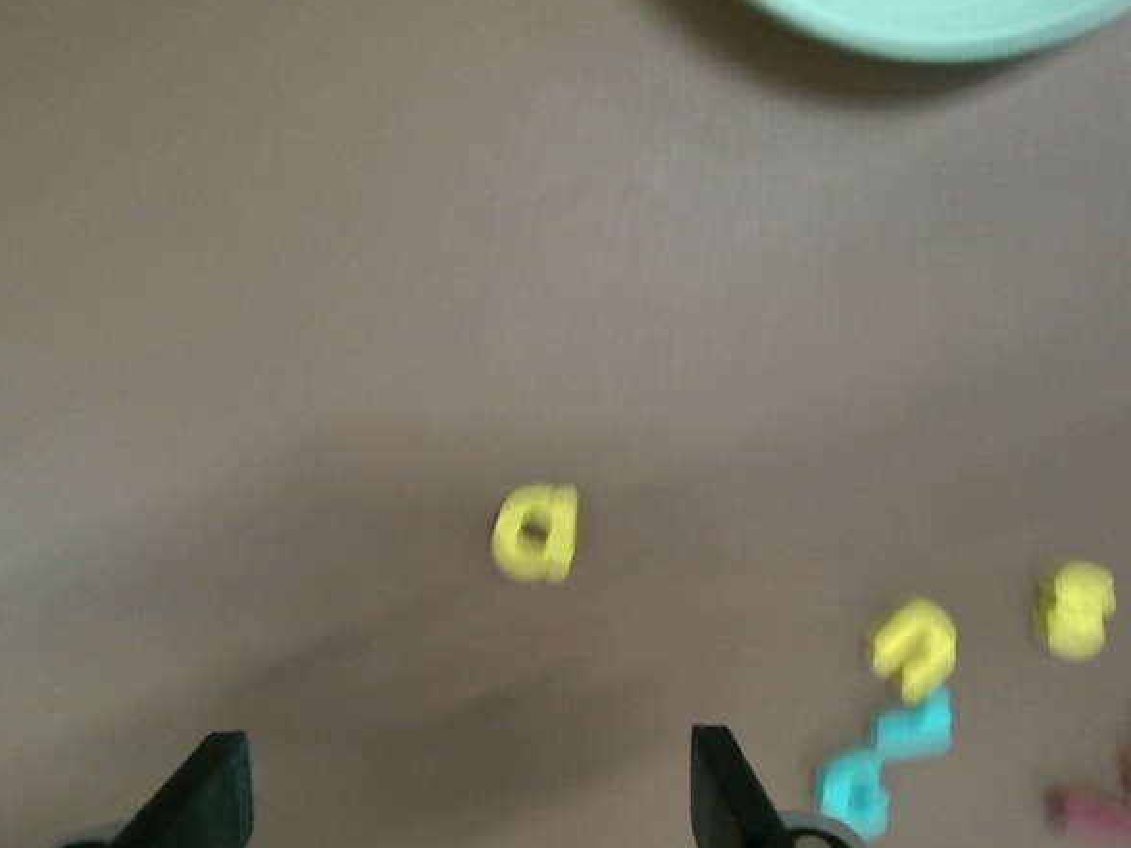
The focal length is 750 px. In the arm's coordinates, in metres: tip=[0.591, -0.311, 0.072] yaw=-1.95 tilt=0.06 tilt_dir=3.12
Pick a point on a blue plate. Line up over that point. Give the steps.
Blue plate: pixel (945, 27)
Spot straight below the gripper: (485, 616)
Gap right in the image ≈ 0.137 m
Gap up in the image ≈ 0.175 m
Image right, in the arm's axes = (cos(yaw), sin(yaw)) = (cos(-1.95), sin(-1.95)) = (-0.370, -0.929)
Image up, in the arm's axes = (-sin(yaw), cos(yaw)) = (0.929, -0.370)
Move = gap right · image right + gap up · image up = 0.137 · (-0.370, -0.929) + 0.175 · (0.929, -0.370) = (0.112, -0.192) m
Goal = tip + move = (0.591, -0.311) + (0.112, -0.192) = (0.703, -0.503) m
Length of the move = √(0.112² + (-0.192)²) = 0.222 m
Already lined up (within 0.02 m)? 0.222 ≥ 0.02, so no
